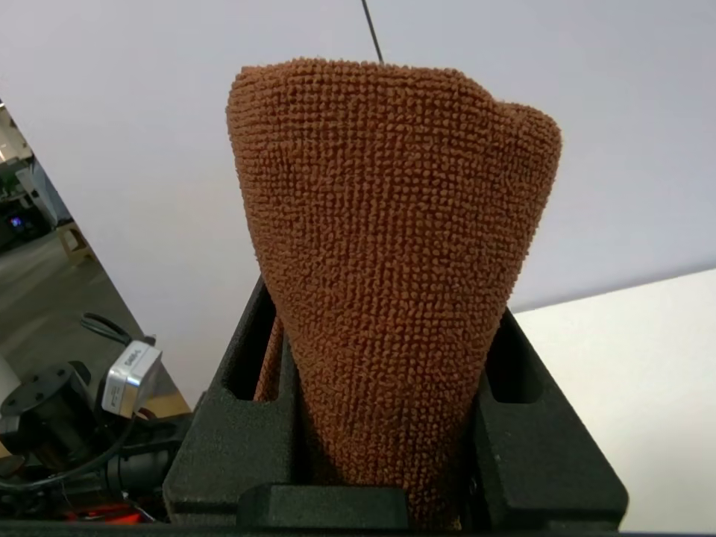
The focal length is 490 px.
Of pixel (x=618, y=368) and pixel (x=32, y=349), the one sitting further away is pixel (x=32, y=349).
Pixel (x=198, y=332) sits 67.3 centimeters from the camera.
Pixel (x=39, y=353) lies at roughly 230.7 centimeters from the camera.
The camera sees pixel (x=113, y=503) at a depth of 32.7 centimeters.
As far as I can tell, pixel (x=559, y=243) is 59.1 centimeters from the camera.
Straight-line distance, pixel (x=618, y=368) to pixel (x=137, y=157): 57.2 centimeters.
